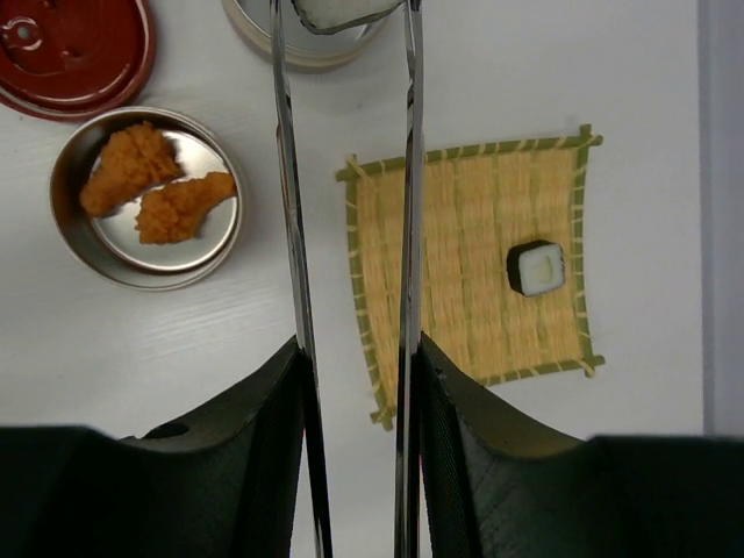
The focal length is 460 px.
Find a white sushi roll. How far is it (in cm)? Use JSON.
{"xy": [536, 270], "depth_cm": 37.8}
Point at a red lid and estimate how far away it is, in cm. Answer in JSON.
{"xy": [76, 57], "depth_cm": 29.0}
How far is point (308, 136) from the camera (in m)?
0.341
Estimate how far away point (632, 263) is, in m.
0.435
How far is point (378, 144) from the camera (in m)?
0.354
